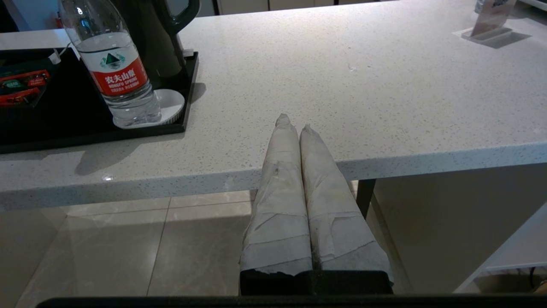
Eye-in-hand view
Okay, how far behind the spot at <445, 49> does the spot at <151, 211> sit? Measure in centimeters. 87.3
depth of the bottle @ <119, 72>
Measure in centimeters. 31.5
Give an estimate of the distance between the bottle @ <119, 72> and the spot at <159, 270>. Measure in centimeters. 103.8
